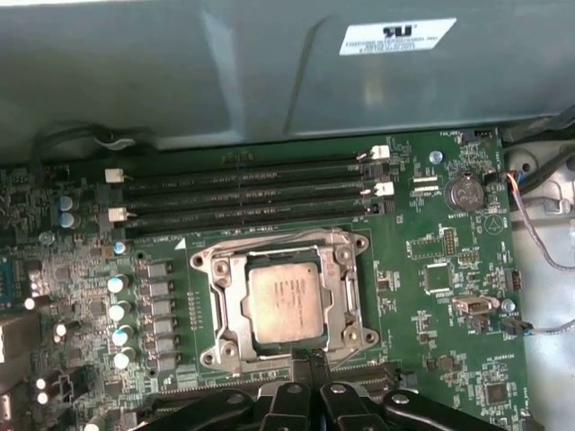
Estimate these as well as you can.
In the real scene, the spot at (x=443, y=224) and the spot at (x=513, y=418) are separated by 12.7 cm, point to point.
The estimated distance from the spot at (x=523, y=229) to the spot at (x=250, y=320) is 18.7 cm.
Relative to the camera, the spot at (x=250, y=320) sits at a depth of 19.6 cm.
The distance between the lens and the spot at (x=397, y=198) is 21.2 cm.
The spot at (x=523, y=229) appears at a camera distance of 23.3 cm.
